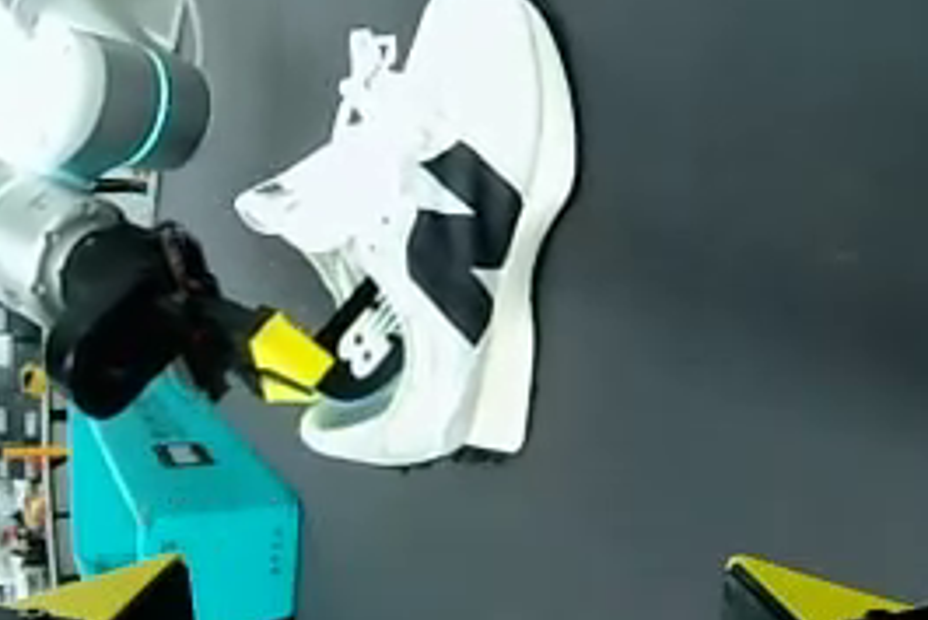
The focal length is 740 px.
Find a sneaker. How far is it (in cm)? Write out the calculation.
Position in the image: (439, 187)
Opposite edges: (256, 184), (545, 241)
Apparent size = √((545 − 256)² + (241 − 184)²) = 295 px
Actual size ≈ 15.8 cm
Depth = focal length × actual size ÷ apparent size = 740 × 15.8 ÷ 295 = 39.6 cm
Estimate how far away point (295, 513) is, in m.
0.65
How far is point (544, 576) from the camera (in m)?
0.41
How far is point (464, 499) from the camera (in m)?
0.47
